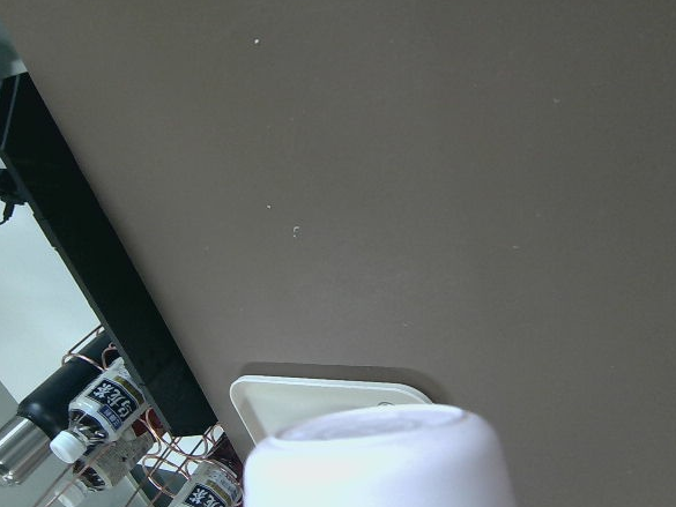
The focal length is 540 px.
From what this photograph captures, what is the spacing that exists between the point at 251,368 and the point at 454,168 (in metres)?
0.301

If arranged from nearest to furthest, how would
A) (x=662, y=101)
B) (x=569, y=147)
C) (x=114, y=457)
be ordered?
(x=662, y=101) < (x=569, y=147) < (x=114, y=457)

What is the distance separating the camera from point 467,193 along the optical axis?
1.098 feet

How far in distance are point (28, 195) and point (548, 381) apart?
0.430m

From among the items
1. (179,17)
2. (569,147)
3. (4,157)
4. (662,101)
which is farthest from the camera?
(4,157)

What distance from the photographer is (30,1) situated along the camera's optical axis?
15.41 inches

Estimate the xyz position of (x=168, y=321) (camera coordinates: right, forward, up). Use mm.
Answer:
(-169, 540, -68)

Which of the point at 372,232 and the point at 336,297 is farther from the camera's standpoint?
the point at 336,297

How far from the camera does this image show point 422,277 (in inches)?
15.10

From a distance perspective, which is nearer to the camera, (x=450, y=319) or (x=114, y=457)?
(x=450, y=319)

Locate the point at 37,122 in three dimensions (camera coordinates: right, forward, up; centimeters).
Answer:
(-24.5, 44.3, 10.6)

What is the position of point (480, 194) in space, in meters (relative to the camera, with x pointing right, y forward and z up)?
(0.088, 0.332, 0.037)

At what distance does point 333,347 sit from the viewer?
0.461 meters

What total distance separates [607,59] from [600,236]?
10.2 cm

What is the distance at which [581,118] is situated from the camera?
285mm

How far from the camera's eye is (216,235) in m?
0.445

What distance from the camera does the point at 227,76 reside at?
360mm

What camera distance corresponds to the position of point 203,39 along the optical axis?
0.352m

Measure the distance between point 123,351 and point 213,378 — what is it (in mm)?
94

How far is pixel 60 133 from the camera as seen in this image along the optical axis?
0.456m

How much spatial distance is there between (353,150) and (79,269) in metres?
0.279

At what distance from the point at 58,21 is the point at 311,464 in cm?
42.0

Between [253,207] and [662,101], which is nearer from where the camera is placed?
[662,101]
